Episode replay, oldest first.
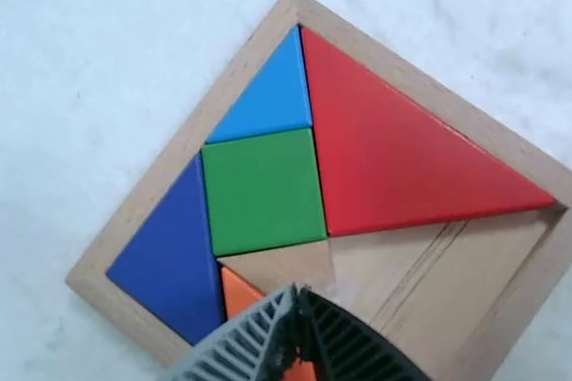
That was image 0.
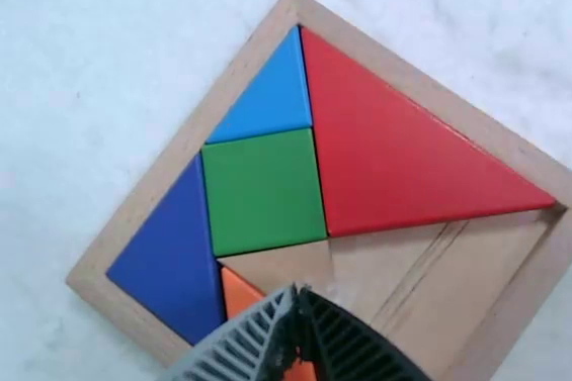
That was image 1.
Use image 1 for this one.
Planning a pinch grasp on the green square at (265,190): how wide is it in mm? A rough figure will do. 35 mm
